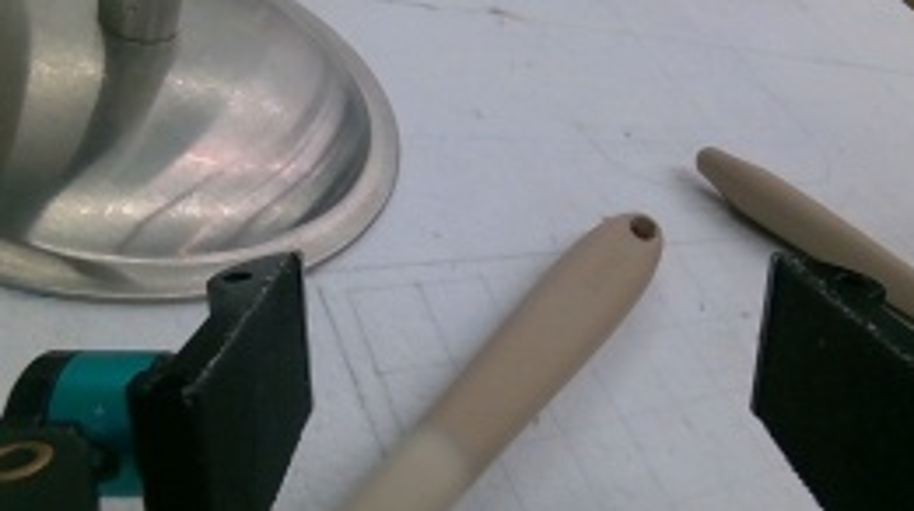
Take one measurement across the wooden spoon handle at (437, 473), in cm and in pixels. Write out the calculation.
Physical size ≈ 1.5 cm
Edge pixels: (401, 441), (461, 495)
Size in the image = √((461 − 401)² + (495 − 441)²) = 81 px
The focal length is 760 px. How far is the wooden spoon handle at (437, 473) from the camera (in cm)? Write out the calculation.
Depth = focal length × physical size ÷ size in the image = 760 × 1.5 ÷ 81 = 14.1 cm
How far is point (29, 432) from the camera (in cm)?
6.9
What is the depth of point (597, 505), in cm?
16.6
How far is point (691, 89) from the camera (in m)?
0.334
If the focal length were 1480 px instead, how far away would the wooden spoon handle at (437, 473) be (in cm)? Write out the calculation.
Depth = focal length × physical size ÷ size in the image = 1480 × 1.5 ÷ 81 = 27.4 cm
